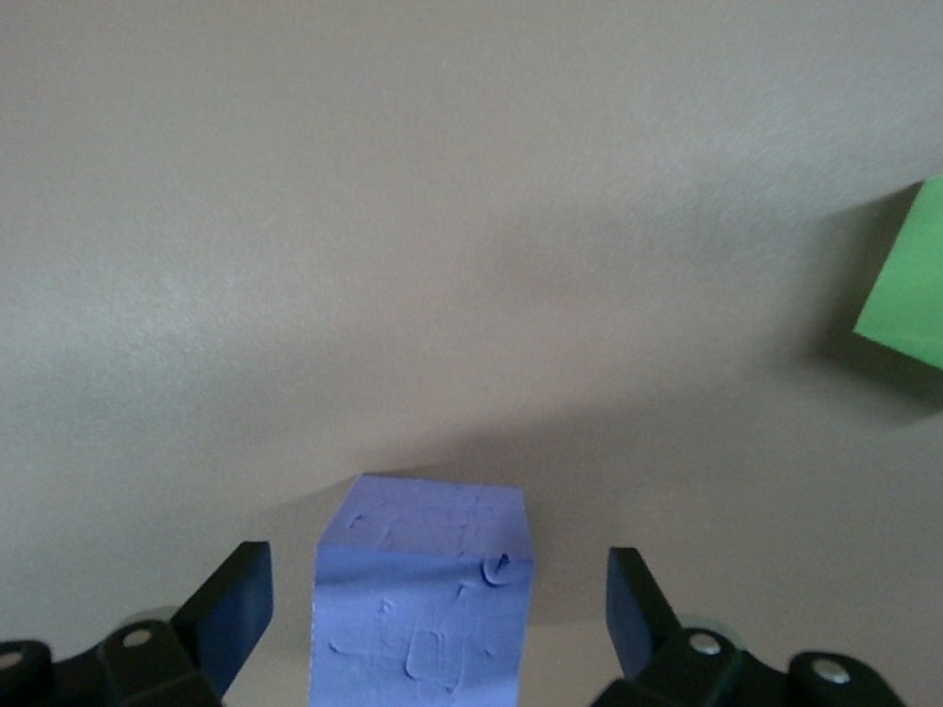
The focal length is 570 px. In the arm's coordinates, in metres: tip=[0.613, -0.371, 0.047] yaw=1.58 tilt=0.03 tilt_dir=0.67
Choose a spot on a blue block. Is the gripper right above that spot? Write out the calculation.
Blue block: pixel (423, 567)
Where the gripper would land: (440, 575)
Offset right in the picture: about -0.004 m
Offset up in the picture: about 0.005 m
Picture right, in the arm's axes = (cos(yaw), sin(yaw)) = (cos(1.58), sin(1.58)) = (-0.009, 1.000)
Picture up, in the arm's axes = (-sin(yaw), cos(yaw)) = (-1.000, -0.009)
Move = offset right * picture right + offset up * picture up = -0.004 * (-0.009, 1.000) + 0.005 * (-1.000, -0.009) = (-0.005, -0.004) m
Goal = tip + move = (0.613, -0.371) + (-0.005, -0.004) = (0.608, -0.375) m
Length of the move = sqrt((-0.005)^2 + (-0.004)^2) = 0.006 m
Lined up (within 0.02 m)? 0.006 < 0.02, so yes
